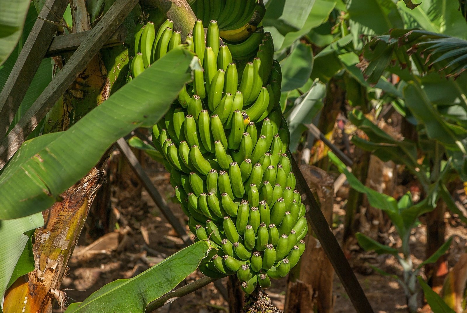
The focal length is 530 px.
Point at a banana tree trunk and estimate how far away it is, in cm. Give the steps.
Location: (313, 257)
Edges: (308, 311), (322, 169)
Size in the image = √((322 − 308)² + (311 − 169)²) = 143 px
Real size ≈ 73.9 cm
Depth = focal length × real size ÷ size in the image = 530 × 73.9 ÷ 143 = 273.9 cm
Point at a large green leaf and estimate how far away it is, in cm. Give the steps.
Location: (144, 284)
Edges: (66, 312), (209, 249)
Size in the image = √((209 − 66)² + (312 − 249)²) = 156 px
Real size ≈ 43.3 cm
Depth = focal length × real size ÷ size in the image = 530 × 43.3 ÷ 156 = 147.1 cm
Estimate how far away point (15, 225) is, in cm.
145.7
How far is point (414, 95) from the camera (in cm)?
313.4
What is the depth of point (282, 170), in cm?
156.0
